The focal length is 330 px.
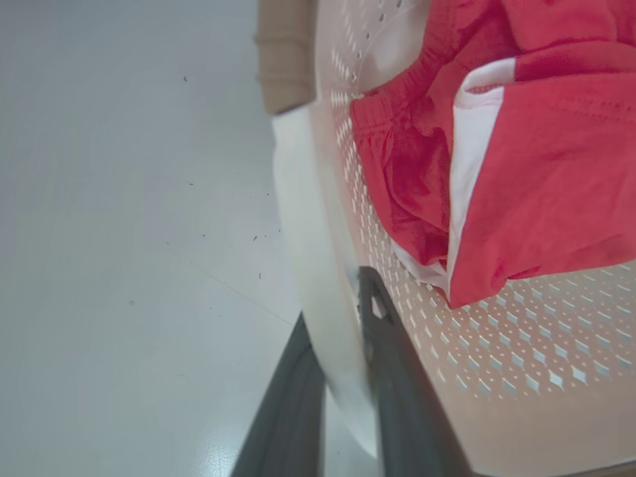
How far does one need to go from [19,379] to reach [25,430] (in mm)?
68

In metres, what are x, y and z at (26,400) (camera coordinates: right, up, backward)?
(-0.277, -0.154, -0.329)

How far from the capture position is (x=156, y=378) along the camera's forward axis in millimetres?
304

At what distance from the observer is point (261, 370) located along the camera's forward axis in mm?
293

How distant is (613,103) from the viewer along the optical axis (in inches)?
4.26

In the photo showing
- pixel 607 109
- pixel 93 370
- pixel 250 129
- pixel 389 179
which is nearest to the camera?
pixel 607 109

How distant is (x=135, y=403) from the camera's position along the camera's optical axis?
0.316 metres

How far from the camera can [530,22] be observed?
0.111 meters

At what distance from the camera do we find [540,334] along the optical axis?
0.540 ft

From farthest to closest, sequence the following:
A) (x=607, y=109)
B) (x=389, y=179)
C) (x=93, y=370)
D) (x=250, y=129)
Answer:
(x=93, y=370) > (x=250, y=129) > (x=389, y=179) > (x=607, y=109)

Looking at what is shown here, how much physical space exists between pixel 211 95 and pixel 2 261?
0.221 m

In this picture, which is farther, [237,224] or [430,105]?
[237,224]

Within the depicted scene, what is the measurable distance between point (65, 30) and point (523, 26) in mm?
262

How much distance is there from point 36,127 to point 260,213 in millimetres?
163

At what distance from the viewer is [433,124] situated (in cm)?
14.4

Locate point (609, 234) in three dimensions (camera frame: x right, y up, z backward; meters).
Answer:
(0.131, 0.001, -0.133)

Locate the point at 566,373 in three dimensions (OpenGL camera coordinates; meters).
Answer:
(0.121, -0.067, -0.148)

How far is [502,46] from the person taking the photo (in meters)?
0.121

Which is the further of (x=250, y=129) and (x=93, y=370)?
(x=93, y=370)

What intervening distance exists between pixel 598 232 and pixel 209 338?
27.9cm

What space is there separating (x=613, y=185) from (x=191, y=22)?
0.801 feet

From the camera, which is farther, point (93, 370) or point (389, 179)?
point (93, 370)

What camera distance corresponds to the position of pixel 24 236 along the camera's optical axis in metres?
0.266
